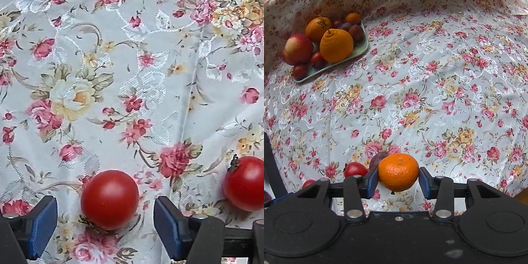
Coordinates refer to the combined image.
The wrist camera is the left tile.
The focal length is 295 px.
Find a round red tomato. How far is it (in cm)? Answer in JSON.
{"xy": [110, 199], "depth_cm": 16.1}
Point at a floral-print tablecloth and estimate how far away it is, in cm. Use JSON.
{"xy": [145, 55], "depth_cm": 19.8}
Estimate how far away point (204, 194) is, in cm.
18.4
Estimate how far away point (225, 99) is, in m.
0.193
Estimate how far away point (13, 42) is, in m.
0.201
